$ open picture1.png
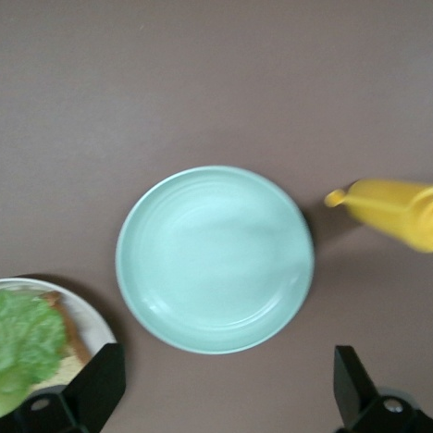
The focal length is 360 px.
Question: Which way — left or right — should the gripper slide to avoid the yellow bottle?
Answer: left

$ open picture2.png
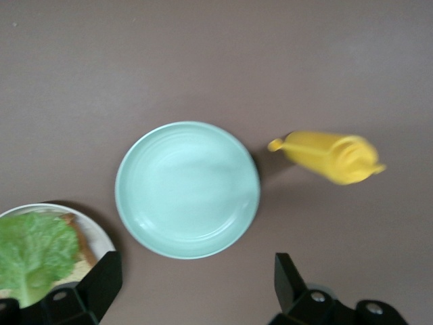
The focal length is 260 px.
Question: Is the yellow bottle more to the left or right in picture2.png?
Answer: right

